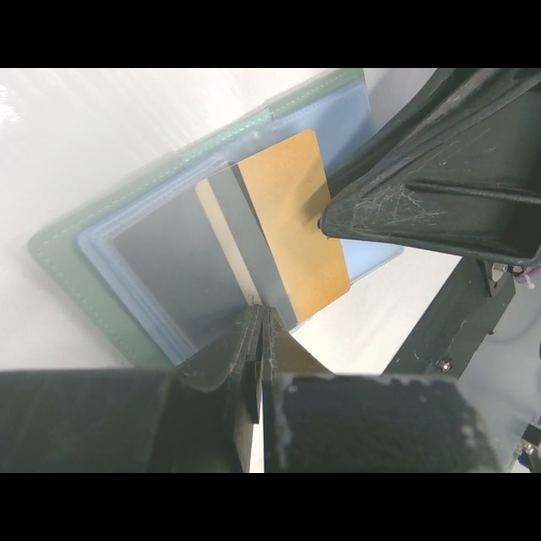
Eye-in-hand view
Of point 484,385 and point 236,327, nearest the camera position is point 236,327.
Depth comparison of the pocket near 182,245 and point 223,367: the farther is the pocket near 182,245.
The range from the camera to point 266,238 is 138 millimetres.
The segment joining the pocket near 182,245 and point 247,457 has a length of 74 millimetres.
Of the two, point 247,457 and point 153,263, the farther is point 153,263.
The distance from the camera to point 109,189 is 110 millimetres.
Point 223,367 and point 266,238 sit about 71 millimetres from each other.
